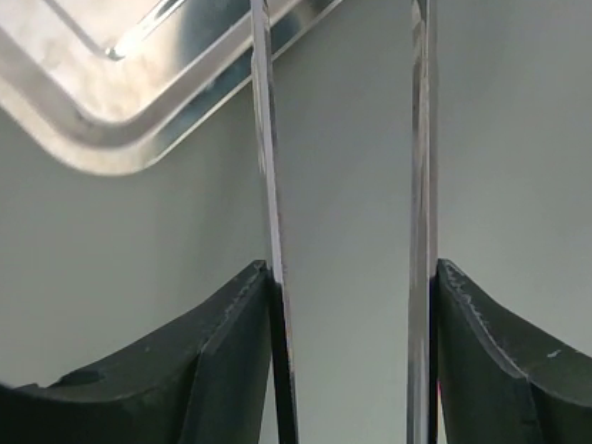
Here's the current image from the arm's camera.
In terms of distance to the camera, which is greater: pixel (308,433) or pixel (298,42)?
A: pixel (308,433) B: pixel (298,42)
A
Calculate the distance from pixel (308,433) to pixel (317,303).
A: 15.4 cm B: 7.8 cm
B
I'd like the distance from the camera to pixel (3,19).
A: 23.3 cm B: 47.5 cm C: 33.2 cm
A
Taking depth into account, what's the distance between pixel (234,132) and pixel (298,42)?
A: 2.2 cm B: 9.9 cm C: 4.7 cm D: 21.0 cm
C
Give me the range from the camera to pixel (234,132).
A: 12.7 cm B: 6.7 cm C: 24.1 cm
C
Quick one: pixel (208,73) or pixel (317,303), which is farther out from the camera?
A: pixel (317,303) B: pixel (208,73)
A
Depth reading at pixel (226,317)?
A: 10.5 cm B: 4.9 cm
A
